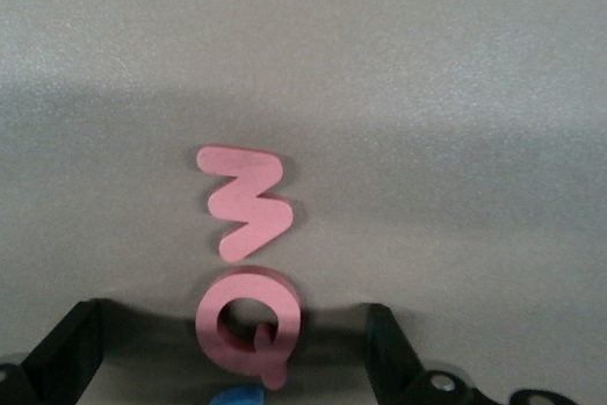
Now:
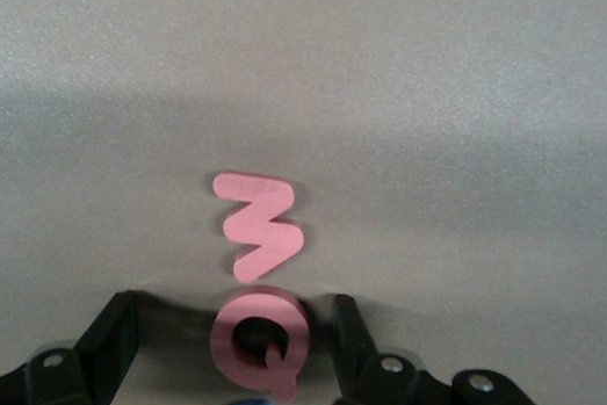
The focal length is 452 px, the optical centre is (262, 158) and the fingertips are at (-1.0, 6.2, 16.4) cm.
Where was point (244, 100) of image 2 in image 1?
[235, 88]
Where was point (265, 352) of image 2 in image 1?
[254, 335]
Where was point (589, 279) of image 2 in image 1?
[600, 277]
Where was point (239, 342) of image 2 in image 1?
[226, 325]
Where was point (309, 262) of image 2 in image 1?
[300, 241]
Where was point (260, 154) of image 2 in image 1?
[247, 128]
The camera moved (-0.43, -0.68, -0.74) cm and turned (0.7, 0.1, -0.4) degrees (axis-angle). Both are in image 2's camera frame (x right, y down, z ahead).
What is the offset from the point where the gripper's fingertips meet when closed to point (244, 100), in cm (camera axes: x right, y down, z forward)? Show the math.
Same point in image 1: (235, 88)
Lens distortion: small
Without the rotation = (235, 88) rotated by (-0.7, -0.1, 0.4) degrees = (235, 93)
Disparity in x = 235 - 244 = -9 px, too small to triangulate
Estimated depth: about 14.4 cm
Right of the camera = (x - centre x) * depth / focal length = (244 - 262) * 14.4 / 452 = -0.6 cm
Down from the camera = (y - centre y) * depth / focal length = (100 - 158) * 14.4 / 452 = -1.8 cm
Offset = (right, down, depth) - fingertips = (-0.6, -1.8, 14.4) - (-1.0, 6.2, 16.4) = (0.4, -8.0, -2.0) cm
If I closed now, would that point be between the fingertips? no
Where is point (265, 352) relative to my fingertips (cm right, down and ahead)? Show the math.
Same point in image 1: (254, 335)
Lens distortion: small
Without the rotation = (254, 335) rotated by (-0.7, -0.1, 0.4) degrees = (252, 341)
Disparity in x = 252 - 265 = -13 px
Pixels from centre = 252 - 262 = -10 px
Depth = (focal length * move right - pixels from centre * move ahead) / disparity = (452 * (-0.43) - (-10) * (-0.74)) / (-13) = (-194.36 - 7.4) / (-13) = -201.76 / (-13) = 15.5 cm
Right of the camera = (x - centre x) * depth / focal length = (265 - 262) * 15.5 / 452 = 0.1 cm
Down from the camera = (y - centre y) * depth / focal length = (352 - 158) * 15.5 / 452 = 6.7 cm
Offset = (right, down, depth) - fingertips = (0.1, 6.7, 15.5) - (-1.0, 6.2, 16.4) = (1.1, 0.5, -0.9) cm
If I closed now, would that point be between the fingertips? yes
